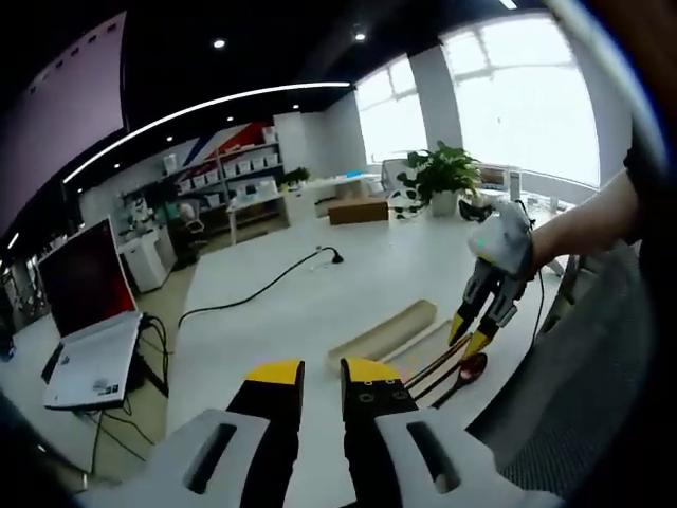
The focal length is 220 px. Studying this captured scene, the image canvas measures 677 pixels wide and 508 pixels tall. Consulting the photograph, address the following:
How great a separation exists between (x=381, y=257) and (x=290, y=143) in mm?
5847

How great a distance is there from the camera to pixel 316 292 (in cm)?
59.9

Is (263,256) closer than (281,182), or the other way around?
(263,256)

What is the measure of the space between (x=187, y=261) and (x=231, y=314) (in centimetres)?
419.1

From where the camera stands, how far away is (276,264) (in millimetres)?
823

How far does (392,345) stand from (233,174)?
19.648 ft

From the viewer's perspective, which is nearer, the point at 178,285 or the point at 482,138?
the point at 482,138

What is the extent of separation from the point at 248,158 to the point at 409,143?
163.52 inches

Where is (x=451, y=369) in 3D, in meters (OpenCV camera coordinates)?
(0.197, 0.187, 0.295)

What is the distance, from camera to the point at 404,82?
263.6cm

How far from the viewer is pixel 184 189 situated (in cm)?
487.7

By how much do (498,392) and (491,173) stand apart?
2218 millimetres

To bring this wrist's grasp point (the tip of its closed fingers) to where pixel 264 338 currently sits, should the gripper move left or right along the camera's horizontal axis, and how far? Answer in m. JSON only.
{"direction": "left", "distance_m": 0.145}

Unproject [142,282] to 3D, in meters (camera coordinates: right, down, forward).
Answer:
(-3.163, 0.435, 2.719)

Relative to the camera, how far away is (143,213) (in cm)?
351.6

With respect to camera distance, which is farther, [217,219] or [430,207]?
[217,219]

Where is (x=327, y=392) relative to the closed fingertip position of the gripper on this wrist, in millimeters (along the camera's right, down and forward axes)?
(-4, 169, 189)

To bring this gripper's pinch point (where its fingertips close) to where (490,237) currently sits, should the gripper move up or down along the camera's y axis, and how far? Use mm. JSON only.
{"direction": "up", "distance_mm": 71}

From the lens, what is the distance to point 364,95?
12.305ft

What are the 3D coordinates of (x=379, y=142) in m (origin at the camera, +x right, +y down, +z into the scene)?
(0.925, -2.207, 3.882)

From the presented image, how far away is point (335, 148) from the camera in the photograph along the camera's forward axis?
5.609 m

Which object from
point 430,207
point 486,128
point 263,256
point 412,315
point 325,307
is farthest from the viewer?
point 486,128

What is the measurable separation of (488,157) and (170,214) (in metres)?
5.089

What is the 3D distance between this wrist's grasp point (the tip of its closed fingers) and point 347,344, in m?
0.280

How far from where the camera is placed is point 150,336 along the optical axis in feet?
6.056

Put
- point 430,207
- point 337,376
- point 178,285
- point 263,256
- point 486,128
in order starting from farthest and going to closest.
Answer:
point 178,285, point 486,128, point 430,207, point 263,256, point 337,376

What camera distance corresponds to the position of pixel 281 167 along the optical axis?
562.2 cm
